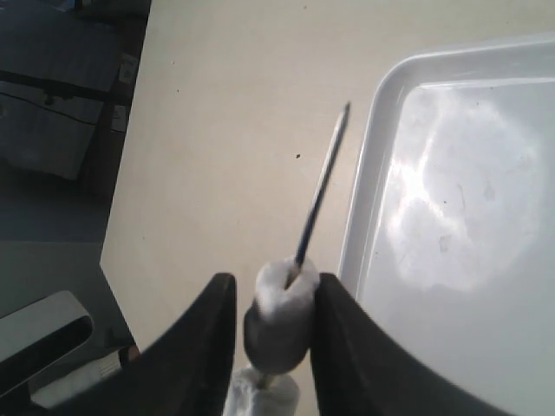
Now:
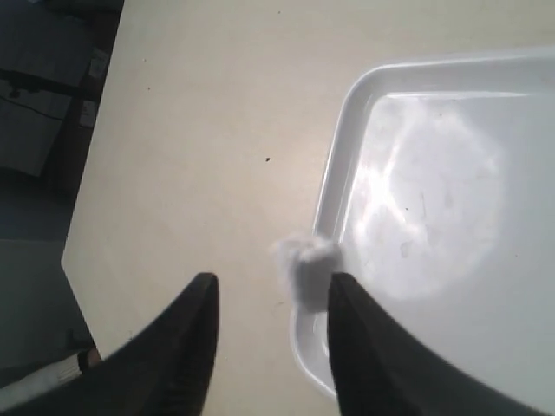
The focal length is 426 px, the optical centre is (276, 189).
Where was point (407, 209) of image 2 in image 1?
[444, 202]
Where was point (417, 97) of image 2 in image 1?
[451, 86]
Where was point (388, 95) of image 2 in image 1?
[422, 86]
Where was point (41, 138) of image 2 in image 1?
[76, 143]
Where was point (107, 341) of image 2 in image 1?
[146, 339]
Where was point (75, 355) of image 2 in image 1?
[115, 352]
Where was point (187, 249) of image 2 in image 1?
[221, 247]
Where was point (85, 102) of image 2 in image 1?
[116, 107]
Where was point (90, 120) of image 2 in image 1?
[122, 124]
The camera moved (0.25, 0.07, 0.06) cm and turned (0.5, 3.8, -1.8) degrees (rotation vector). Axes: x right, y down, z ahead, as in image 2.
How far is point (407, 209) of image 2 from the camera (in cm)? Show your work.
Same point in image 1: (444, 202)
Lens distortion: small
Without the rotation = (444, 202) rotated by (-0.5, -3.8, 1.8) degrees = (412, 210)
Disparity in x = 412 - 407 = 5 px, too small to triangulate
Estimated depth: about 23.0 cm
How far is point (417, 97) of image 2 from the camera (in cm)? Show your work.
Same point in image 1: (451, 86)
Lens distortion: small
Without the rotation = (451, 86) rotated by (-0.5, -3.8, 1.8) degrees = (421, 97)
Disparity in x = 421 - 417 = 4 px, too small to triangulate
Estimated depth: about 23.6 cm
